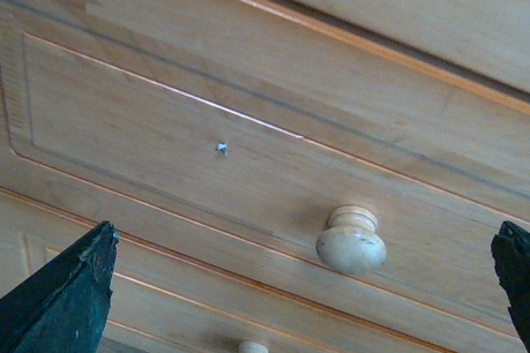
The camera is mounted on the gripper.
Which direction, left or right, aligns the end effector with the drawer at (180, 309)?
Answer:
Left
wrist view, fingers at the drawer at (180, 309), up or down?
Answer:
Down
How far to go forward till I'm level with the drawer at (180, 309)? Give it in meters.
Answer:
0.110 m
